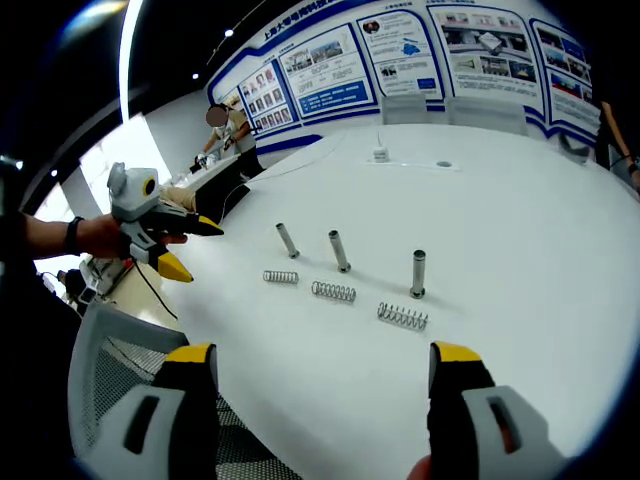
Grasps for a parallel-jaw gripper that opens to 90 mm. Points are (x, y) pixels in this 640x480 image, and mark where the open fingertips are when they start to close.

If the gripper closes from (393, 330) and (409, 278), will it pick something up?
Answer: No

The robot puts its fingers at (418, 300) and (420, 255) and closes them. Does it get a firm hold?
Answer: Yes

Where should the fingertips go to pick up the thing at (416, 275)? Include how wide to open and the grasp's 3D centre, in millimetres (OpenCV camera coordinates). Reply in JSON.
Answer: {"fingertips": [[404, 274], [433, 277]], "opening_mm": 30, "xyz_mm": [93, 28, 191]}

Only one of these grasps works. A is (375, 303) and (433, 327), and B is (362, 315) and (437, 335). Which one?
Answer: A

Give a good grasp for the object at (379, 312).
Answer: [[372, 306], [435, 323]]

